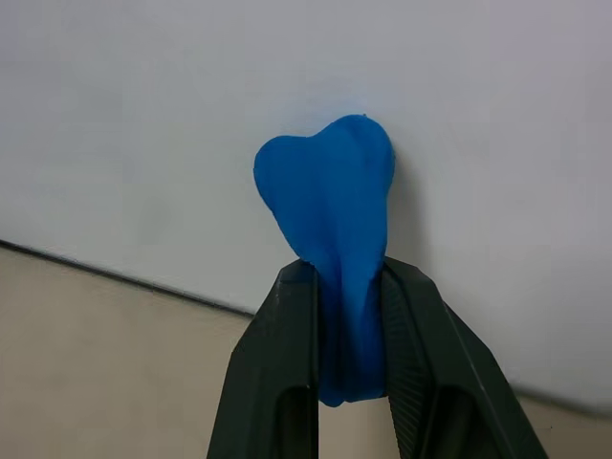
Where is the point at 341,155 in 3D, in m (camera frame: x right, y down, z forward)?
(0.010, -0.018, 0.093)

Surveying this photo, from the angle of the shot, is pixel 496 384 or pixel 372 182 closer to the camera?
pixel 496 384

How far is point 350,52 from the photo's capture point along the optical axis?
100 mm

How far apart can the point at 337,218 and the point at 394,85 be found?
0.138 feet

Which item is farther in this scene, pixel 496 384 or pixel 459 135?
pixel 459 135

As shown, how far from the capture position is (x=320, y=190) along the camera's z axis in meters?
0.093

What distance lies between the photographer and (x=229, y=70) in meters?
0.111

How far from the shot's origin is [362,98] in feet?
0.346

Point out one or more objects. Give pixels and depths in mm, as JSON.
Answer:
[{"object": "small bright blue rounded eraser", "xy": [330, 205], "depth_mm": 91}]

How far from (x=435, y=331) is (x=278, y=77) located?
81 mm

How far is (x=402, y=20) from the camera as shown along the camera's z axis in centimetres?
9.4

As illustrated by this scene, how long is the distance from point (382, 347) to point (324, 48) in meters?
0.078

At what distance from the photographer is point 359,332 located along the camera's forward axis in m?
0.082

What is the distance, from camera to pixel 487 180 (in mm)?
108

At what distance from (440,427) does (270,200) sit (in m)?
0.062

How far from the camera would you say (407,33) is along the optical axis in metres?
0.095

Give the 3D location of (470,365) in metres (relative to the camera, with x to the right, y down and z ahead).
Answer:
(0.028, 0.023, 0.062)

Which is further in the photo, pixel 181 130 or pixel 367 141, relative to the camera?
pixel 181 130
